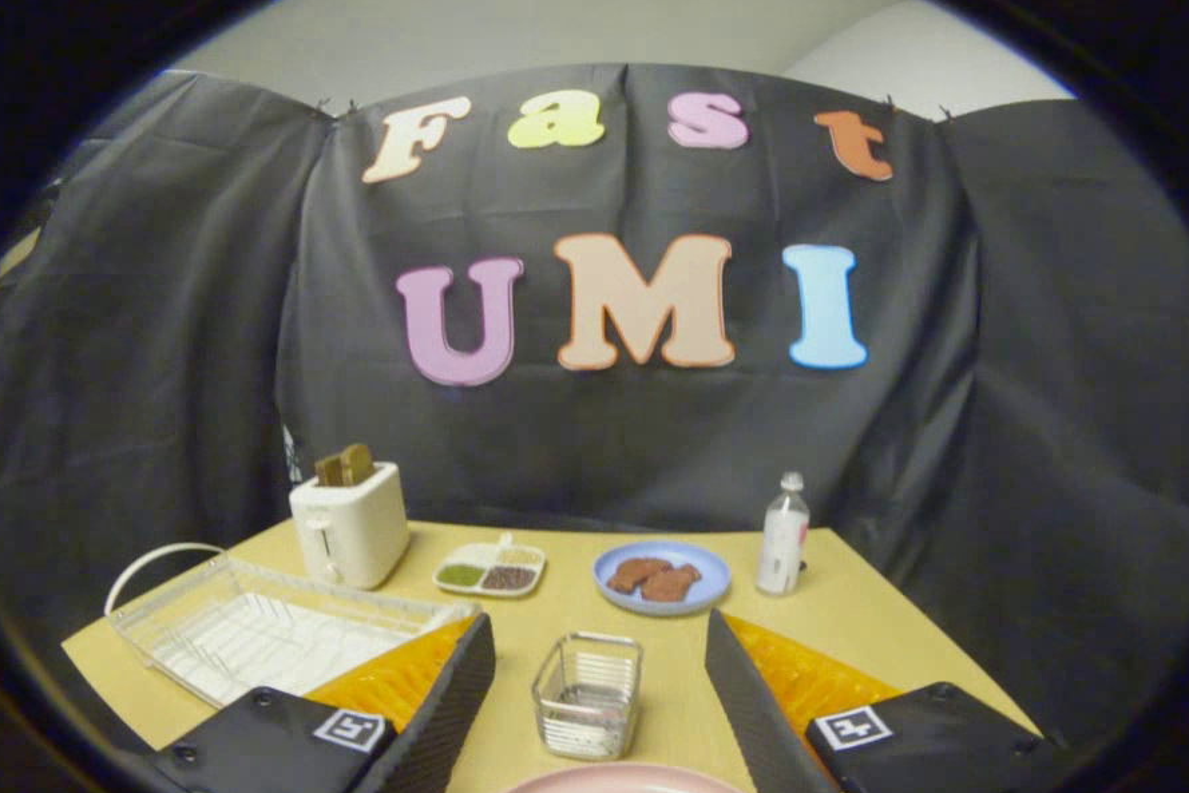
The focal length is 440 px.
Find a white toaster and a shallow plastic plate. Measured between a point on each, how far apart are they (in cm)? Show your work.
White toaster: pixel (351, 516), depth ≈ 53.7 cm
Shallow plastic plate: pixel (677, 552), depth ≈ 69.7 cm
Offset across the image ≈ 48.4 cm
Depth offset = 69.7 - 53.7 = 16.0 cm
Distance = √(offset across the image² + depth offset²) = √(48.4² + 16.0²) = 51.0 cm
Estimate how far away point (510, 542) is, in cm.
74.4
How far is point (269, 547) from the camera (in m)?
0.684
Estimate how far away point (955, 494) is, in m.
0.784
